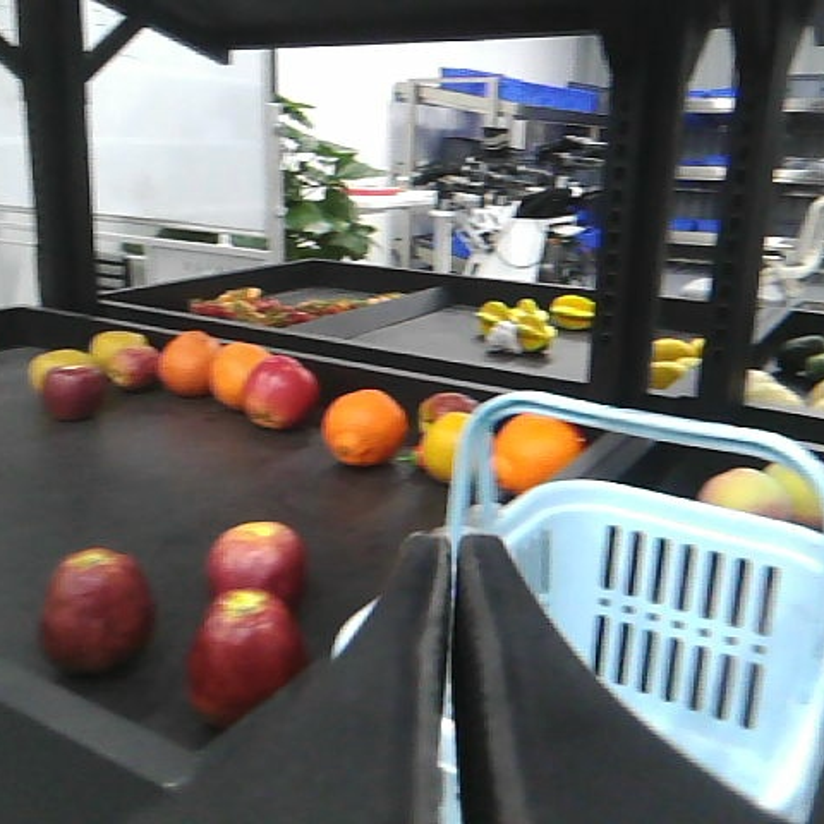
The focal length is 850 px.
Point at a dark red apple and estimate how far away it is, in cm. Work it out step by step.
Pixel: (100, 608)
Endpoints: (96, 548), (96, 672)
Apparent size = 672 - 548 = 124 px
True size ≈ 8.2 cm
Depth = focal length * true size / apparent size = 850 * 8.2 / 124 = 56.2 cm
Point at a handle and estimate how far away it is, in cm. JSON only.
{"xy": [474, 472], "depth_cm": 47.7}
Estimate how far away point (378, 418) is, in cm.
96.8
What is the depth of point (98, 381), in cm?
113.9
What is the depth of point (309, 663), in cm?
61.1
